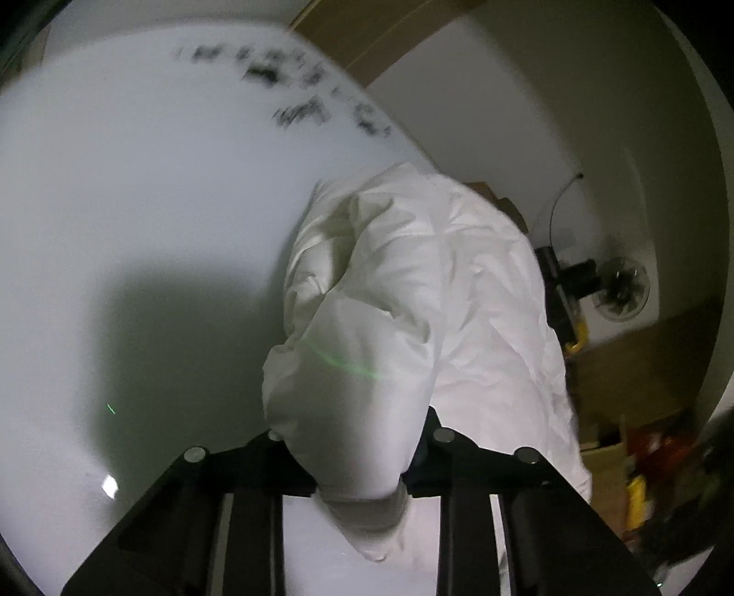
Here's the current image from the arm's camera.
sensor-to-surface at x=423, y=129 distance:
1407 mm.
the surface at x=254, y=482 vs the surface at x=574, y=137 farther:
The surface at x=574, y=137.
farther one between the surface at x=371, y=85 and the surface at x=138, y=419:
The surface at x=371, y=85.
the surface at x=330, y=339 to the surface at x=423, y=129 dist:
1726 mm.
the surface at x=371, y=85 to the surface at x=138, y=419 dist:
1828 mm.
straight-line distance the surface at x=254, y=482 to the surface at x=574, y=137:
1854 mm.
